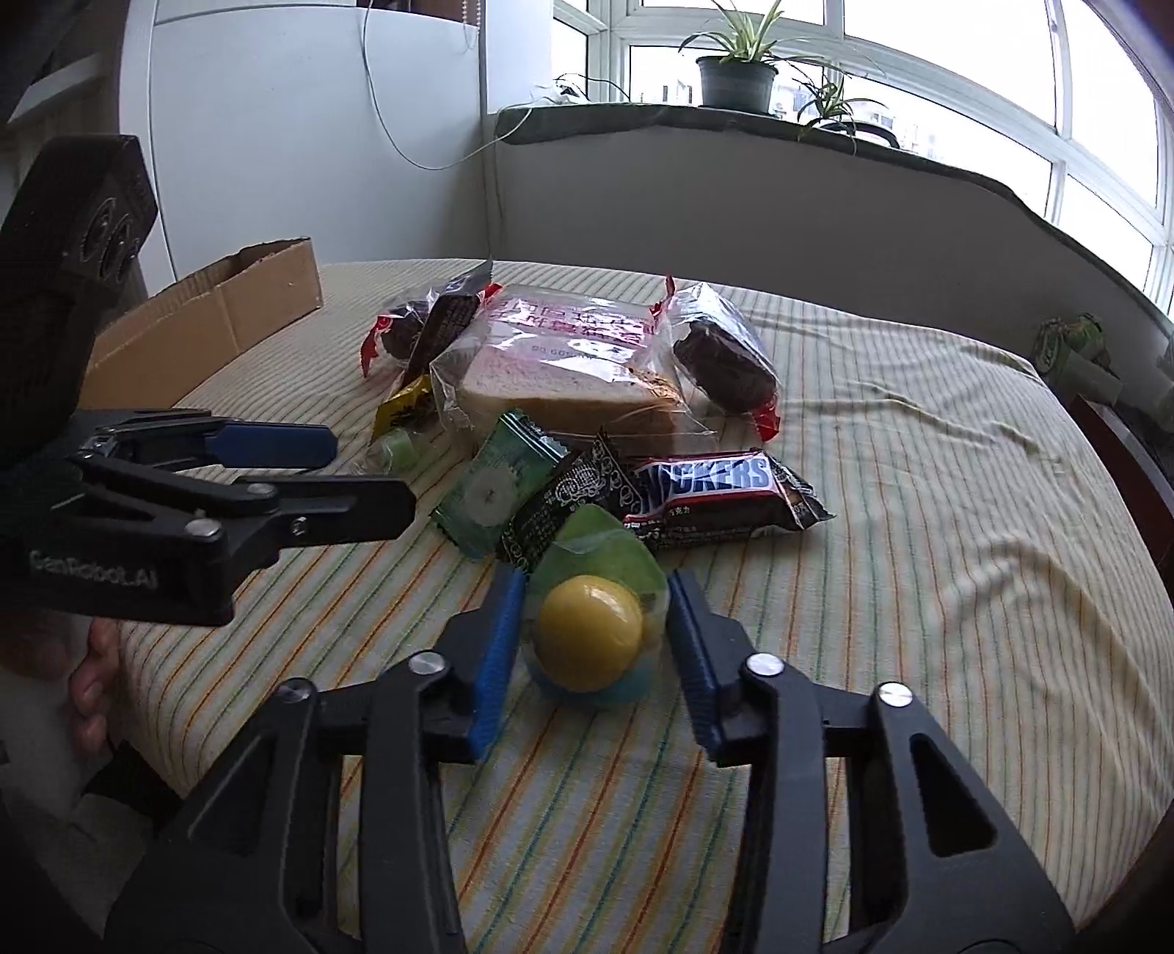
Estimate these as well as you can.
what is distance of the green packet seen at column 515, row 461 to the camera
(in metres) approximately 0.136 metres
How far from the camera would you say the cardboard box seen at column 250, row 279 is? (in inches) approximately 9.8 inches
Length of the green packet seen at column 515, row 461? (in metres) approximately 0.045 metres
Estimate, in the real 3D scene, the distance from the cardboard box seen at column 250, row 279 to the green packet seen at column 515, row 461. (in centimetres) approximately 29.2 centimetres
